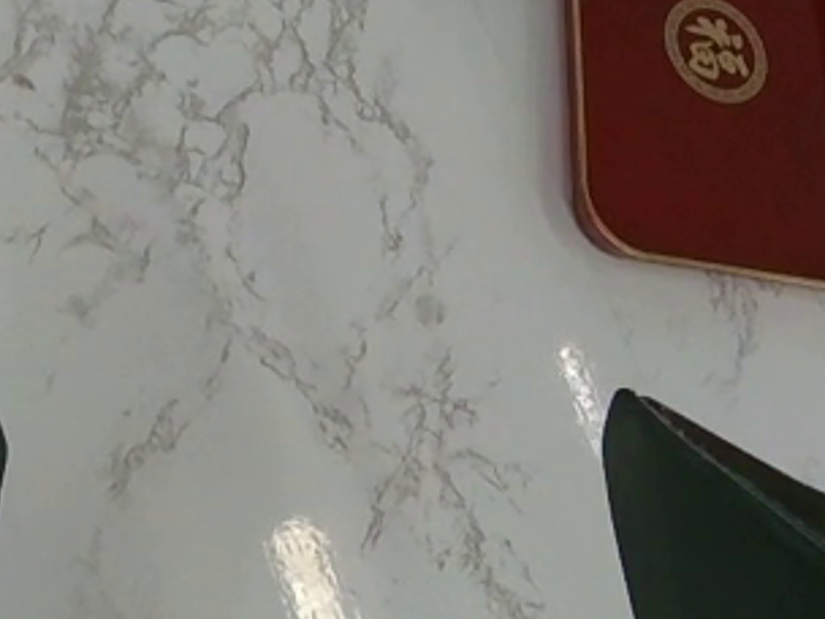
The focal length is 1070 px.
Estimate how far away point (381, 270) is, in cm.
41.5
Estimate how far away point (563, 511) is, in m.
0.41
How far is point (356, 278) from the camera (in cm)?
41.1
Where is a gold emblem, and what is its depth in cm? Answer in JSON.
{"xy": [717, 58], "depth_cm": 49.4}
